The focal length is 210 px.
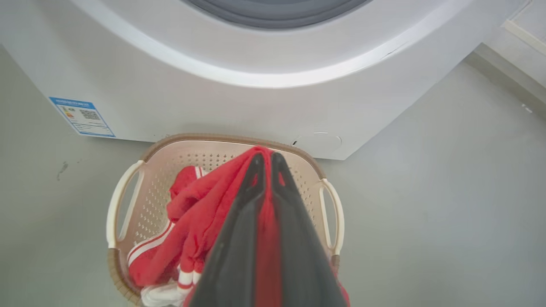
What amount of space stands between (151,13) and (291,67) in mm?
194

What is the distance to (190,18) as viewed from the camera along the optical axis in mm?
256

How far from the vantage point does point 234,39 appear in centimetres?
28.0

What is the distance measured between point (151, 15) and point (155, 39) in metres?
0.032

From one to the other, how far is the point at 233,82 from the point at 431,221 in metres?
0.623

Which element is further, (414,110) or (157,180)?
(414,110)

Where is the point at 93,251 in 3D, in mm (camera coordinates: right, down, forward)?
(-316, 185, 362)

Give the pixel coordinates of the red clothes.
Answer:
(200, 213)

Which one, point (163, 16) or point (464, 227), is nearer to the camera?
point (163, 16)

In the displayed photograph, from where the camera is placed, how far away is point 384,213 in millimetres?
539

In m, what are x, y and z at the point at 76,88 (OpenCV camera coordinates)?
(-0.303, -0.094, 0.317)

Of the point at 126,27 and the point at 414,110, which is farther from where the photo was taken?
the point at 414,110

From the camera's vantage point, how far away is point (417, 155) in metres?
0.676

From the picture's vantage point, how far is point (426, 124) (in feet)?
2.524

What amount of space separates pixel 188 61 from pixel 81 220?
1.177 feet

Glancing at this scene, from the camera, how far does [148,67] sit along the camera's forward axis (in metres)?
0.291

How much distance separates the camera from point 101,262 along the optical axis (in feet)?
1.175

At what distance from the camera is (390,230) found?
51.8 centimetres
